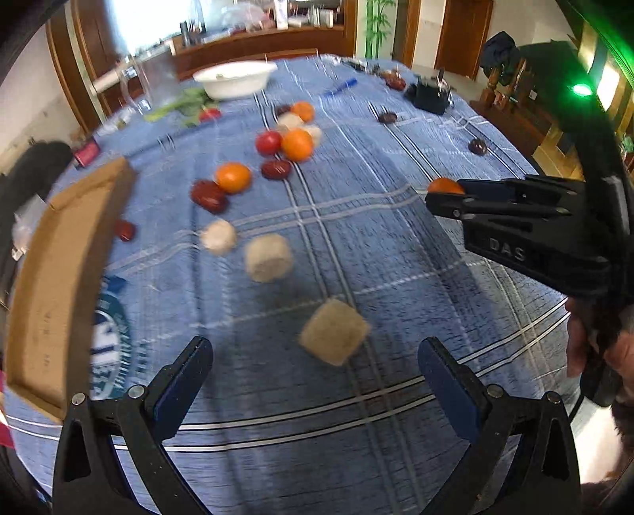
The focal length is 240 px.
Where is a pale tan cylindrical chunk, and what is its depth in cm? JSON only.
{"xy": [267, 254], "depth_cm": 15.5}
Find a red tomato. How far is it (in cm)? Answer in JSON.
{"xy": [267, 142], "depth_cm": 23.0}
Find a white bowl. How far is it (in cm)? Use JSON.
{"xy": [236, 79], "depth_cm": 29.1}
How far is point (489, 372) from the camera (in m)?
0.129
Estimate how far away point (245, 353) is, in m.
0.148
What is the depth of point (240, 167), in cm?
20.6
